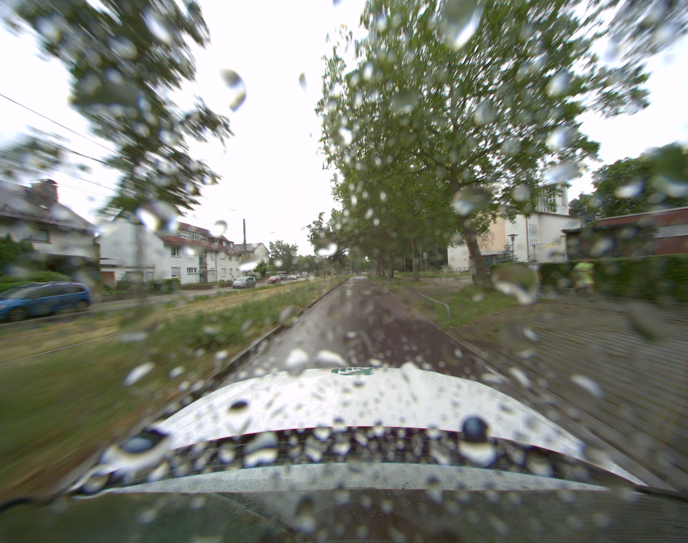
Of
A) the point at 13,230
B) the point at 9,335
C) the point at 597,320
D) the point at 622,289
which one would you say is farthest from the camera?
the point at 13,230

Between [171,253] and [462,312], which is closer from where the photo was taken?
[462,312]

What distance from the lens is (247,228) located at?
4474 cm

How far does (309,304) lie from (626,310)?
33.3ft

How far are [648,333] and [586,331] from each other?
91 cm

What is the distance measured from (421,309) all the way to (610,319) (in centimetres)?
494

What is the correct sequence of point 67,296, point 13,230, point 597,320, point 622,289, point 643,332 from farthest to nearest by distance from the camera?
point 13,230
point 67,296
point 622,289
point 597,320
point 643,332

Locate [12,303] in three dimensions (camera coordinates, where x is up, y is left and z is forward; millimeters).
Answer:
(-1520, 15408, 11791)

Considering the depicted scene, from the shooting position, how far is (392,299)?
44.8 feet

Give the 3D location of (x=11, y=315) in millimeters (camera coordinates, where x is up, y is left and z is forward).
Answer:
(-2080, 15477, 11810)

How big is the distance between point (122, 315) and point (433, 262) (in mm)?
73045

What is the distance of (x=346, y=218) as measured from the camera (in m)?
38.0

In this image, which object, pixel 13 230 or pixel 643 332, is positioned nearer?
pixel 643 332

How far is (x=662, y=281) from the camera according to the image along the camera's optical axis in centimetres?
796

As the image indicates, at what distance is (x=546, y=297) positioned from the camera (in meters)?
9.76

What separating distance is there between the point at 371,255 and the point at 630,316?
55341mm

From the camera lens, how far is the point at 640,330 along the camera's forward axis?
17.3ft

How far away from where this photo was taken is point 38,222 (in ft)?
63.9

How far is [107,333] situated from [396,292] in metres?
13.7

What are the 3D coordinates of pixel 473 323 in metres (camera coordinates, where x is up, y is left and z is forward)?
(-1.43, -3.37, 6.96)

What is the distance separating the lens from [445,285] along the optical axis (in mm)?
20808

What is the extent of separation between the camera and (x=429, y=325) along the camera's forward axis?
289 inches
